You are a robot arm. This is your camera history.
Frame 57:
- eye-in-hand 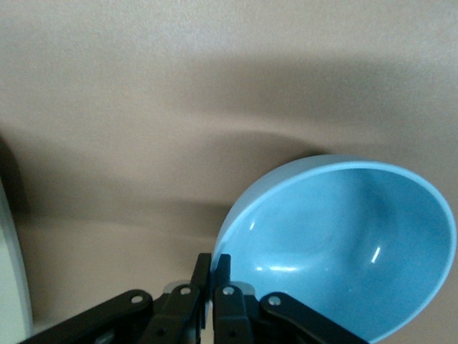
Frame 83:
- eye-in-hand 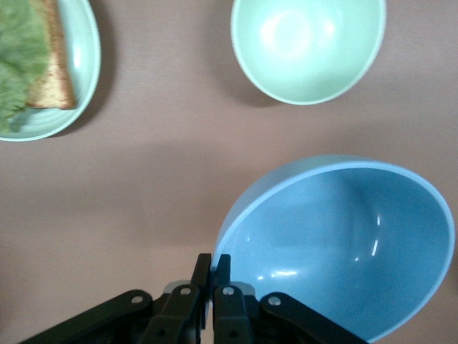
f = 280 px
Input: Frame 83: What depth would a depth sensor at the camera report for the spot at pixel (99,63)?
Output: About 27.6 centimeters
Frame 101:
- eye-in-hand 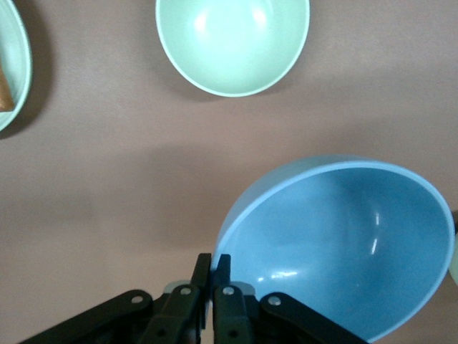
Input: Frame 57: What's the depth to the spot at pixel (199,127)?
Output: About 18.2 centimeters
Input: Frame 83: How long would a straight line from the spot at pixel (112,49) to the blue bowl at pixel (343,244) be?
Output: About 29.5 centimeters
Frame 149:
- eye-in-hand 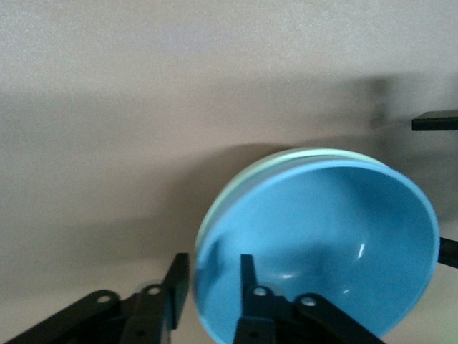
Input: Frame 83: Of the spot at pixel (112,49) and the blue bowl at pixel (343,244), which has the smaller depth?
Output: The blue bowl at pixel (343,244)
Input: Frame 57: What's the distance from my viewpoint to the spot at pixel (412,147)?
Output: About 17.8 centimeters
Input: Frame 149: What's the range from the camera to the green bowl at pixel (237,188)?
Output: About 14.3 centimeters
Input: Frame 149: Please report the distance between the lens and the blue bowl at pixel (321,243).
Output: About 19.8 centimeters
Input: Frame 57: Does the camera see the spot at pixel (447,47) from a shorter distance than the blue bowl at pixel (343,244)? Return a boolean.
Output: True
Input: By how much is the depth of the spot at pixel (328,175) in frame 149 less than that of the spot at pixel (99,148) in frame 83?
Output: 15.1 centimeters
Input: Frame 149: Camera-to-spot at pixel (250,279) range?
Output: About 13.1 centimeters
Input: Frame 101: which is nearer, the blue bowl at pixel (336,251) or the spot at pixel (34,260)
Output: The blue bowl at pixel (336,251)
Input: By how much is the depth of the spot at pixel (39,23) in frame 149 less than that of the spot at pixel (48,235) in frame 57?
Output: 8.2 centimeters
